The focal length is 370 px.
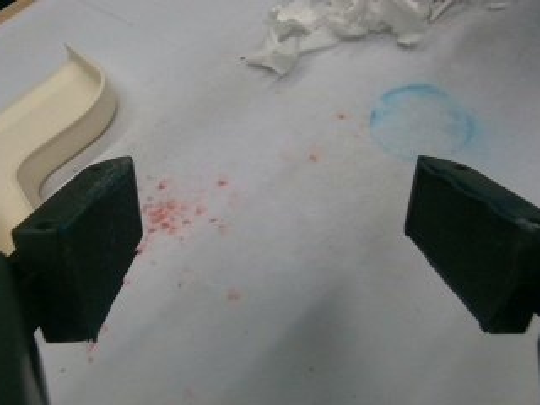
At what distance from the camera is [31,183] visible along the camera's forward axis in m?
0.194

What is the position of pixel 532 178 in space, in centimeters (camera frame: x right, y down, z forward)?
(10.4, -1.0, 14.9)

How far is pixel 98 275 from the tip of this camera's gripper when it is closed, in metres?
0.052

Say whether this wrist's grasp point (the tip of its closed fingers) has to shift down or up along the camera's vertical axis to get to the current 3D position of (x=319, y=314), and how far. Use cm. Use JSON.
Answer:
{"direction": "down", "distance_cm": 4.6}

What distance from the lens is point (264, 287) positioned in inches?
5.74

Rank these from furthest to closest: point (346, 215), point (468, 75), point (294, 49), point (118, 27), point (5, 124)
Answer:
point (118, 27) > point (5, 124) > point (294, 49) > point (468, 75) > point (346, 215)

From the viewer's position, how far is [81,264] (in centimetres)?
7.4

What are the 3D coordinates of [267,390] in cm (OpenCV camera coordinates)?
(-0.1, 6.5, 12.5)

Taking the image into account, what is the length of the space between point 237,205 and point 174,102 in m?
0.092

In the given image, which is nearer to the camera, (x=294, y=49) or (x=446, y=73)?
(x=446, y=73)

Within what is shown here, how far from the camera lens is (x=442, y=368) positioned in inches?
4.70

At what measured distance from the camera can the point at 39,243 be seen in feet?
0.227

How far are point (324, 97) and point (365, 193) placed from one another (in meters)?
0.065

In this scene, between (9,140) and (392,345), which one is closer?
(392,345)

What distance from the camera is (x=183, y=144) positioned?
20.0 cm

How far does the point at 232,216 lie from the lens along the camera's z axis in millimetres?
167

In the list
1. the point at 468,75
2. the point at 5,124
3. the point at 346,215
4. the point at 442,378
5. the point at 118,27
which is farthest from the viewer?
the point at 118,27

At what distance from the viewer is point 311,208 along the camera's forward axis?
16.2cm

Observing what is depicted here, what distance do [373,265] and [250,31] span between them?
183 mm

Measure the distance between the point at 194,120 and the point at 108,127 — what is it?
0.057m

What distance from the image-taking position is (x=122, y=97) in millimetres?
236

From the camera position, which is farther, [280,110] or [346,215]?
[280,110]

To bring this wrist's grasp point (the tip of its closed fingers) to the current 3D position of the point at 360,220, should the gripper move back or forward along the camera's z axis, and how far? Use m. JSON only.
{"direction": "forward", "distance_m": 0.046}

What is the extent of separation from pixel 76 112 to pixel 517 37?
0.847 feet

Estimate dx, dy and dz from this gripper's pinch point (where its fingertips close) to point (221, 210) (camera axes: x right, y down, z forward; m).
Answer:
(-0.023, 0.008, 0.063)

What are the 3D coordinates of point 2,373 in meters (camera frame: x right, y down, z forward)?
(-0.036, 0.023, 0.047)
